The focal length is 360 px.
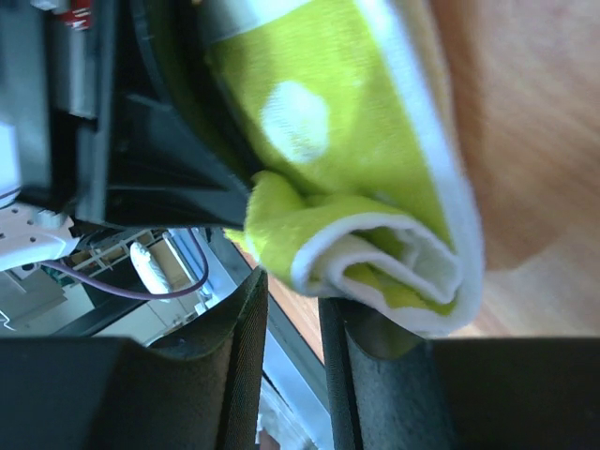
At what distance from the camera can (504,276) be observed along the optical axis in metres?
0.109

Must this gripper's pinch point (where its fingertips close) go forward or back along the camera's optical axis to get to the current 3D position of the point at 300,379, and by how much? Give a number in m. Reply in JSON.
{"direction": "forward", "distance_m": 0.351}

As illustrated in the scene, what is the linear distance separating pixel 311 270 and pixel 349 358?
0.042m

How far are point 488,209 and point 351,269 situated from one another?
0.140ft

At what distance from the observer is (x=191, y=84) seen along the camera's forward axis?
133mm

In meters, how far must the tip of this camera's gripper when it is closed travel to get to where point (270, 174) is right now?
0.042

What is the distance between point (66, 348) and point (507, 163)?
0.317 feet

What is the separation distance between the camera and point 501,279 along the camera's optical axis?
0.365ft

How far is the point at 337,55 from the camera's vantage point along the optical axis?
95mm

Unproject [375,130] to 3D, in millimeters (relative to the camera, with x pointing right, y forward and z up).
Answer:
(23, 103, 26)

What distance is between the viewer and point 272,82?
0.122m

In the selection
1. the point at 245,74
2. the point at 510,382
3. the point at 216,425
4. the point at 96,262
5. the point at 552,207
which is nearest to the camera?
the point at 510,382

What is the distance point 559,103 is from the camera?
73 mm

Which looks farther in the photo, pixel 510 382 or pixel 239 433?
pixel 239 433

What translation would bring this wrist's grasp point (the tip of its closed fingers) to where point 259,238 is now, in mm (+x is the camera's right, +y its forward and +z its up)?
(-11, -28, 15)

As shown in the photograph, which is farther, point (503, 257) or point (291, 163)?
point (291, 163)

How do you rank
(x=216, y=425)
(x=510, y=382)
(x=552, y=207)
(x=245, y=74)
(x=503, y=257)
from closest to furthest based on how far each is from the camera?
1. (x=510, y=382)
2. (x=216, y=425)
3. (x=552, y=207)
4. (x=503, y=257)
5. (x=245, y=74)

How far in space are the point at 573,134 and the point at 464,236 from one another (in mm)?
40

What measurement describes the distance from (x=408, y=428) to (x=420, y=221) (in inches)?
3.12

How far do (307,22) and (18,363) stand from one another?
0.094 m

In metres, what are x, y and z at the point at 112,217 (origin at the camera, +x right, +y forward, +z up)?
(-0.077, 0.153, 0.003)

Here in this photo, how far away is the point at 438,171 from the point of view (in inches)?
3.90

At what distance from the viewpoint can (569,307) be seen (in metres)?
0.096

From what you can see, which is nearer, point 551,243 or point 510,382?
point 510,382

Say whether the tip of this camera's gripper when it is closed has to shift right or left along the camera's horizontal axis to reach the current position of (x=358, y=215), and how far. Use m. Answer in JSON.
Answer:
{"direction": "right", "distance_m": 0.019}

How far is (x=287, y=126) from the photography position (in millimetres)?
131

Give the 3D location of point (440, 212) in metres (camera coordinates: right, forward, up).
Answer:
(0.042, 0.107, 0.003)
